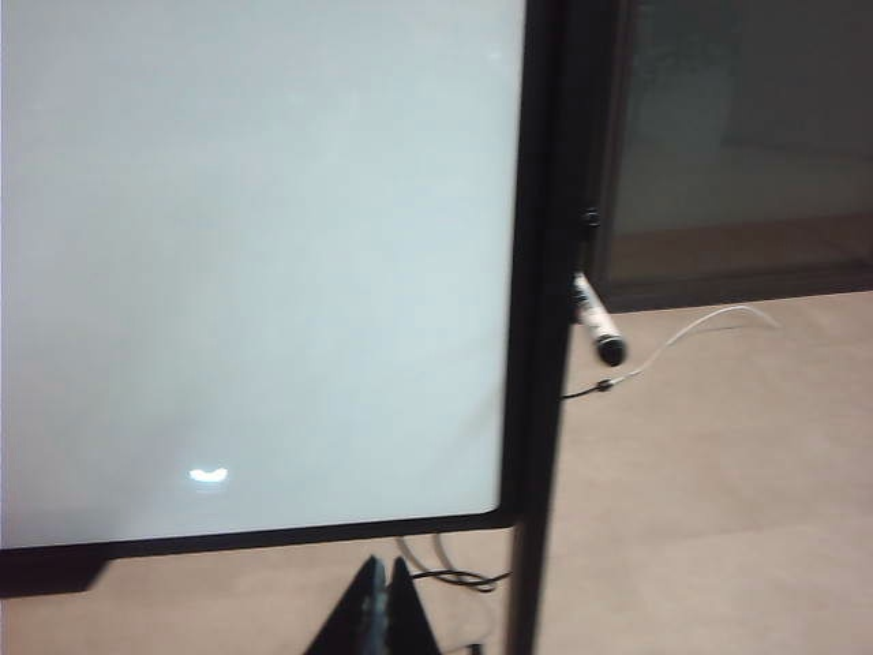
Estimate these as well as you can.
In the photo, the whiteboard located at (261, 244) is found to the left of the gripper.
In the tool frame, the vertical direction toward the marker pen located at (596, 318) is down.
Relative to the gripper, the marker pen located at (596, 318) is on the right.
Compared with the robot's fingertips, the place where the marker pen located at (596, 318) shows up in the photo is higher.
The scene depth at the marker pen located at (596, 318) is 34.5cm.
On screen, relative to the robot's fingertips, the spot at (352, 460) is higher.
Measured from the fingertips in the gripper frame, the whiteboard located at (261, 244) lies 9.6cm to the left, 5.8cm down and 24.8cm forward.
